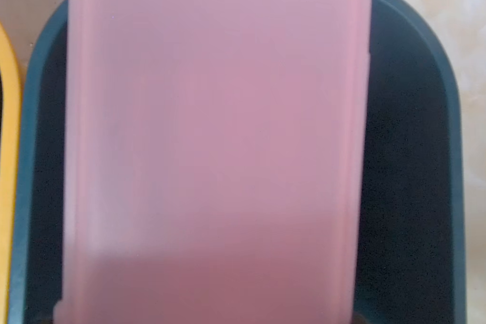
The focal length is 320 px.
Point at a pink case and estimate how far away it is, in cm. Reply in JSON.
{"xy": [217, 47], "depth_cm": 8.5}
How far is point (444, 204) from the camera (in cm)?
13.0
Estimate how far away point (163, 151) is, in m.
0.085
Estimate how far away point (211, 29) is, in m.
0.084
